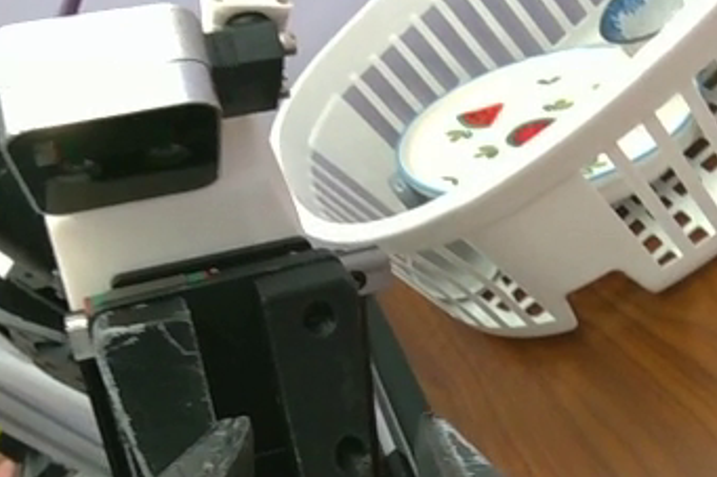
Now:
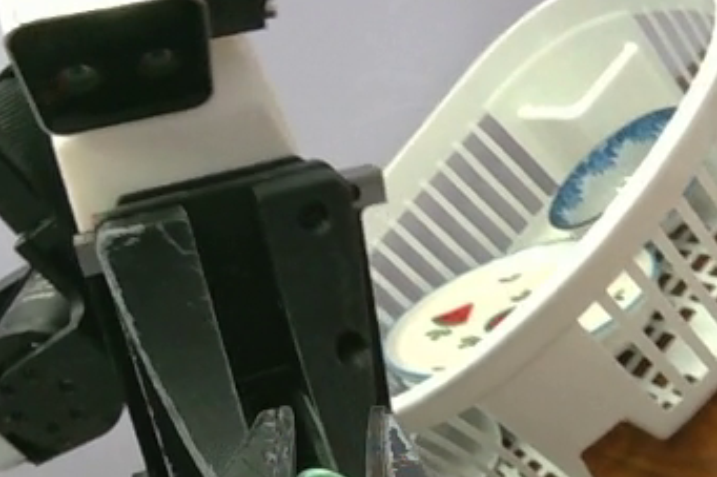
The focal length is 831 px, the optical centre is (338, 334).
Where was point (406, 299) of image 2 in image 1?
[438, 84]
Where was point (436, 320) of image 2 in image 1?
[461, 118]
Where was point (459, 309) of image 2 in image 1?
[487, 109]
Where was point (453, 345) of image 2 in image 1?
[470, 152]
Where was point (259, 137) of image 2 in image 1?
moved
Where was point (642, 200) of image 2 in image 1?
[675, 50]
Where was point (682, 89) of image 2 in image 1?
out of view
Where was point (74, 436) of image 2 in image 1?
moved
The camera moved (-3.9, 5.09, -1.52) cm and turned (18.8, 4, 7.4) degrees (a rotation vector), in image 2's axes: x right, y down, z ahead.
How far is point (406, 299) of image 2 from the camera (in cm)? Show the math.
Match in image 1: (438, 84)
Lens distortion: small
Without the rotation = (438, 84) rotated by (-18.8, -4, -7.4) degrees = (362, 357)
Shift in y = 357 - 299 = 58 px
Pixels from centre = 357 - 334 = 23 px
Depth = (focal length × move down - pixels from centre × move ahead) / shift = (831 × 5.09 - 23 × (-1.52)) / 58 = (4229.79 - (-34.96)) / 58 = 4264.75 / 58 = 73.5 cm
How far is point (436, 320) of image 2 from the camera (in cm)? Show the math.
Match in image 1: (461, 118)
Lens distortion: small
Without the rotation = (461, 118) rotated by (-18.8, -4, -7.4) degrees = (389, 386)
Shift in y = 386 - 320 = 66 px
Pixels from centre = 386 - 334 = 52 px
Depth = (focal length × move down - pixels from centre × move ahead) / shift = (831 × 5.09 - 52 × (-1.52)) / 66 = (4229.79 - (-79.04)) / 66 = 4308.83 / 66 = 65.3 cm
